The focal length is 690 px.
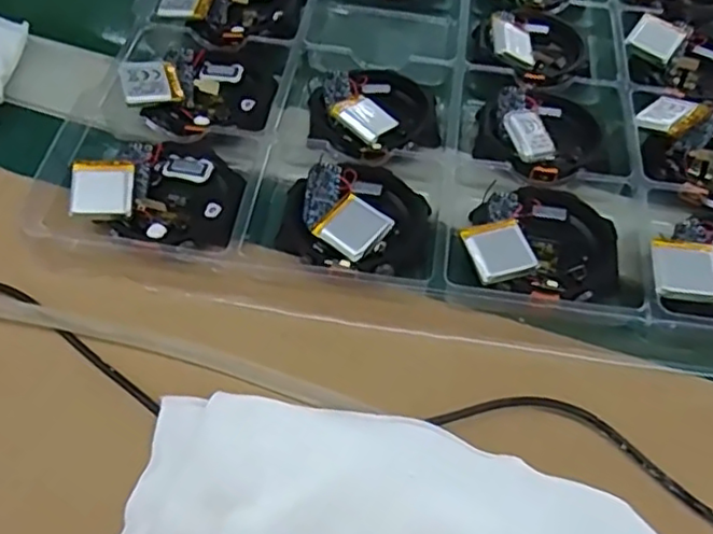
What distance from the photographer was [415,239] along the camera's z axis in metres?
0.254

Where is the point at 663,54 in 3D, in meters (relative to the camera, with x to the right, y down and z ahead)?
(0.141, -0.097, 0.316)

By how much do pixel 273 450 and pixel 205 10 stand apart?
213 mm

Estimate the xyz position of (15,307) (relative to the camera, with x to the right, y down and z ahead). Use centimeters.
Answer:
(-11.6, 1.4, 23.5)

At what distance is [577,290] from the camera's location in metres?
0.238

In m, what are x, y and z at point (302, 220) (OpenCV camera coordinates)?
(-0.020, -0.017, 0.254)

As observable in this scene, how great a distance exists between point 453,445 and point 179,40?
0.218m

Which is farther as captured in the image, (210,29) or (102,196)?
(210,29)

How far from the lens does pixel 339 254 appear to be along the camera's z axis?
0.241m

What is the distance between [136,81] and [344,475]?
0.592 feet

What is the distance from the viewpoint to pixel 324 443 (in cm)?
20.8

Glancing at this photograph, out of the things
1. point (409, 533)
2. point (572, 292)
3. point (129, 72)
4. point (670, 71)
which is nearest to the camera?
point (409, 533)

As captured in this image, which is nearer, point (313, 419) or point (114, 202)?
point (313, 419)

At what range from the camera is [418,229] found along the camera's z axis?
257mm

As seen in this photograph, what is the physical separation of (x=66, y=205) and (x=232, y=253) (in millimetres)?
65

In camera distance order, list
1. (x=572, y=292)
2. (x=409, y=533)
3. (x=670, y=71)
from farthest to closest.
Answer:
(x=670, y=71), (x=572, y=292), (x=409, y=533)

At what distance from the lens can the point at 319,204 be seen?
25.7cm

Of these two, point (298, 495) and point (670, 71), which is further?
point (670, 71)

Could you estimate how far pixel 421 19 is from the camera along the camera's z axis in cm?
35.3

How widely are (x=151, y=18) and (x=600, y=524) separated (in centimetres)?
27.4

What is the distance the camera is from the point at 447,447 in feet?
0.680

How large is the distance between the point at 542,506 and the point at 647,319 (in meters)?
0.072

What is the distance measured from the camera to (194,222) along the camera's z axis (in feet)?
0.831
